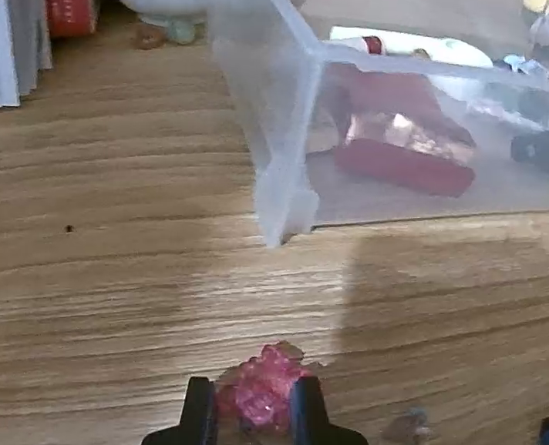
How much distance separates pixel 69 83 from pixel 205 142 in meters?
0.091

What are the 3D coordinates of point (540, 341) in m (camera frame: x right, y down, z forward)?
(0.104, 0.043, 0.159)

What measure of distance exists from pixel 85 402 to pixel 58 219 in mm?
75

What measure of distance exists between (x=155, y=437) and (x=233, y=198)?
11.0 centimetres

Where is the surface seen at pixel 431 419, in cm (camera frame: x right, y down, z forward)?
(5.0, 6.0, 13.3)

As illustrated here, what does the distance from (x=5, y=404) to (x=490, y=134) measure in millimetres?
183

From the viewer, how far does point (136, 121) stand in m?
0.213

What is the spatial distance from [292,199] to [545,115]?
0.101m

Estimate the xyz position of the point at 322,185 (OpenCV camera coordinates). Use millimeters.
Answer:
(16, -12, 157)

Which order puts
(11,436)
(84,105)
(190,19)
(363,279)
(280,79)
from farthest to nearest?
(190,19) → (84,105) → (363,279) → (280,79) → (11,436)

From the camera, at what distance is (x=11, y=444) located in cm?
10.8

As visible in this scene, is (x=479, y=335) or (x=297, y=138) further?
(x=479, y=335)

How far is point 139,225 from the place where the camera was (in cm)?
16.9

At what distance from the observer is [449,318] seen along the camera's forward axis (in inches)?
6.32

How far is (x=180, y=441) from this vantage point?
0.285ft

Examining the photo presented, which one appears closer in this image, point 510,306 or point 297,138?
point 297,138

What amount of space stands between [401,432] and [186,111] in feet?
0.557

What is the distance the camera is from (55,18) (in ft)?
0.758

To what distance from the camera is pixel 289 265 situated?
167 mm

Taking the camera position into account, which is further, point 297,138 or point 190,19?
point 190,19

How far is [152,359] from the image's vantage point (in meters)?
0.134

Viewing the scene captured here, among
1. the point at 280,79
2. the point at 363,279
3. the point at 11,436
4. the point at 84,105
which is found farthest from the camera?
the point at 84,105

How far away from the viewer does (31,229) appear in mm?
161
